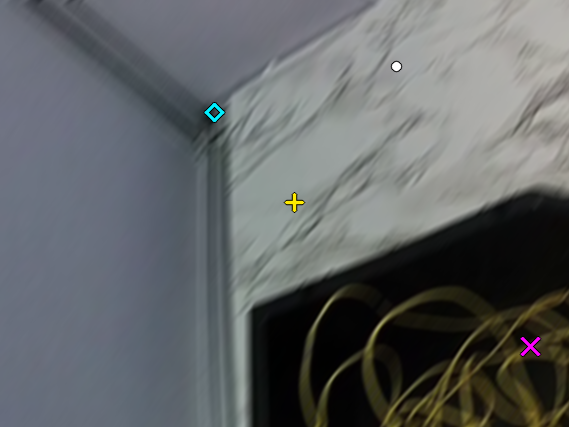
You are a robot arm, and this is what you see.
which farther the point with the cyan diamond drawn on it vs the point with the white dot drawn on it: the point with the cyan diamond drawn on it
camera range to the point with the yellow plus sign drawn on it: 42.7 centimeters
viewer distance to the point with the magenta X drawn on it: 25.5 centimeters
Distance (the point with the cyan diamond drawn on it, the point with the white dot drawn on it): 23.0 centimeters
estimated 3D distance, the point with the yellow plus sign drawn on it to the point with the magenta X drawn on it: 21.1 centimeters
